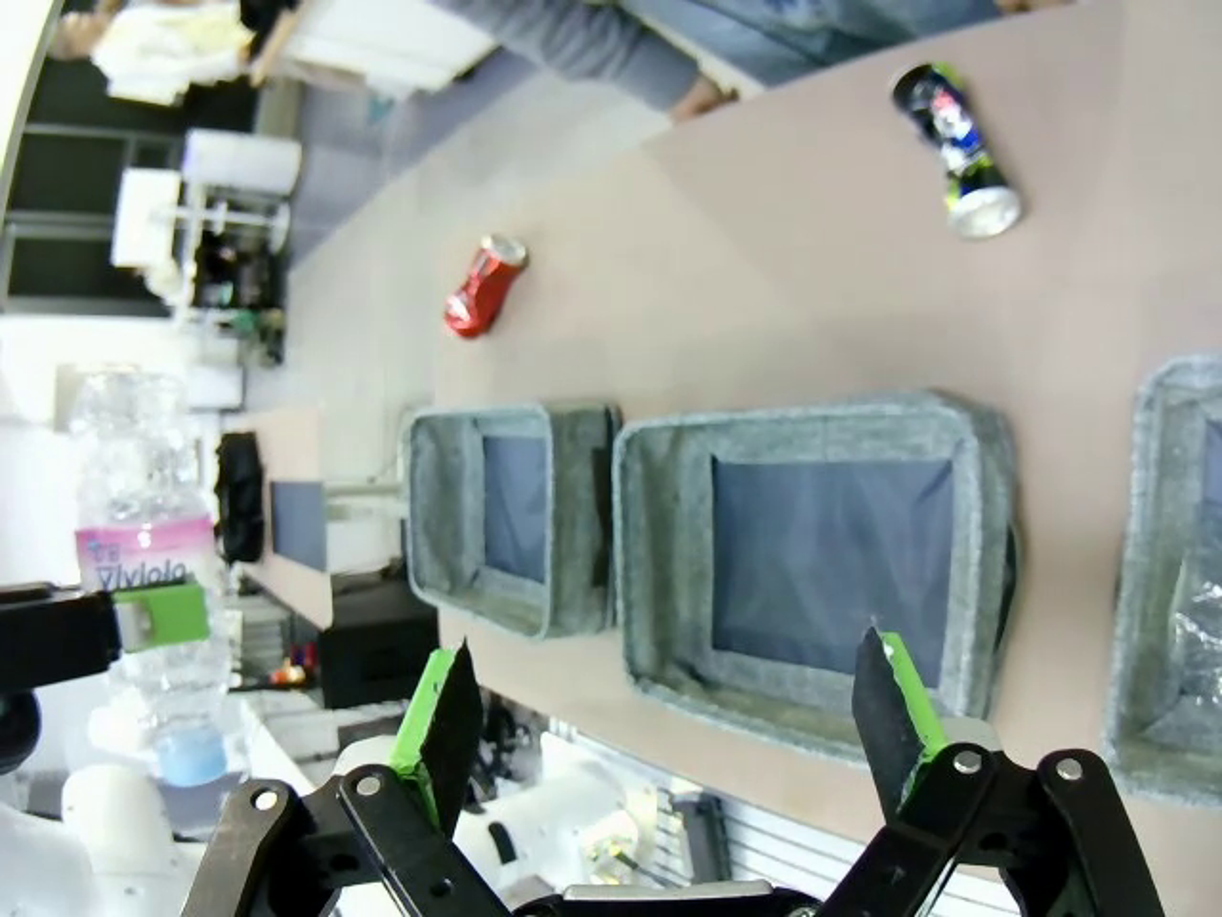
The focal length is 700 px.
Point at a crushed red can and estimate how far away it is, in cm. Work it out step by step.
Position in the image: (472, 306)
Edge pixels: (456, 333), (513, 238)
Apparent span = sqrt((513 - 456)^2 + (333 - 238)^2) = 111 px
True span ≈ 13.0 cm
Distance from the camera = focal length * true span / apparent span = 700 * 13.0 / 111 = 82.0 cm
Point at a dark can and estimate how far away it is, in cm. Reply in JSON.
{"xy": [982, 205], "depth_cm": 35.3}
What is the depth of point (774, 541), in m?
0.527
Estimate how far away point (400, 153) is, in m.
3.277
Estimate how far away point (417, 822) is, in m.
0.087
